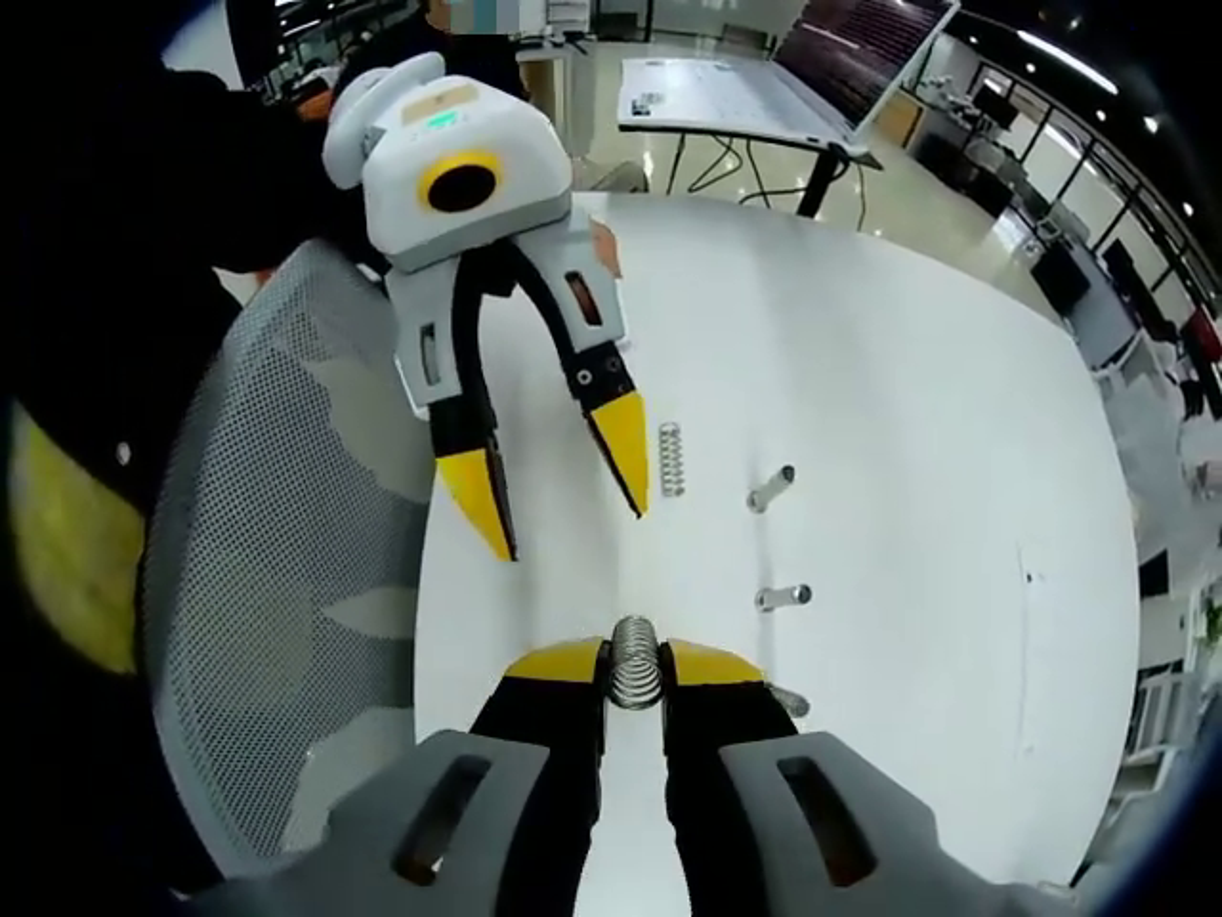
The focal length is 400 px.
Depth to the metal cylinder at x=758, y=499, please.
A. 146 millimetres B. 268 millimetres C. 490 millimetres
B
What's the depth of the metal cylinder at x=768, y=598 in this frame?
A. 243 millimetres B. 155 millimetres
A
